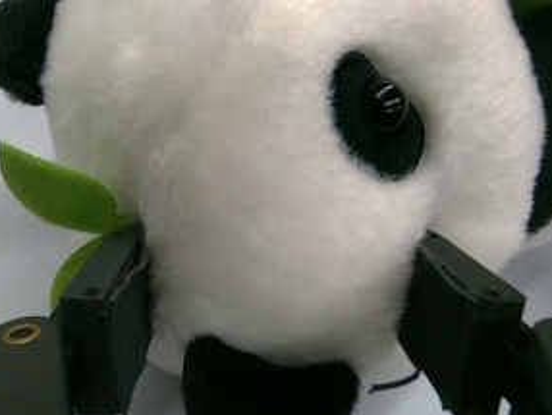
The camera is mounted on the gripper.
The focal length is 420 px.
the green felt leaf located at x=64, y=197 max extent: 27 millimeters.
camera depth of the toy panda located at x=300, y=130: 87 millimeters.
distance the toy panda located at x=300, y=130 to the green felt leaf located at x=64, y=197: 50 millimeters.
